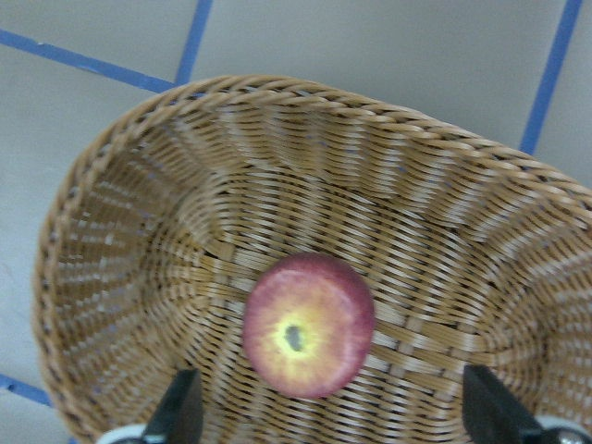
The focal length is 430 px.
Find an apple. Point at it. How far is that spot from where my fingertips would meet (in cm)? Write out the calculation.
Where the fingertips would meet: pixel (329, 376), depth ≈ 16.0 cm
Apple: pixel (309, 309), depth ≈ 22.7 cm
Ahead = object depth - fingertip depth = 22.7 - 16.0 = 6.7 cm
Right of the fingertips ≈ -0.6 cm
Down from the fingertips ≈ -1.2 cm
Distance = √(ahead² + right² + down²) = √(6.7² + (-0.6)² + (-1.2)²) = 6.8 cm
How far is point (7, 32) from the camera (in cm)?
30.9
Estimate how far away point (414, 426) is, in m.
0.276
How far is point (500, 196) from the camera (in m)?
0.238
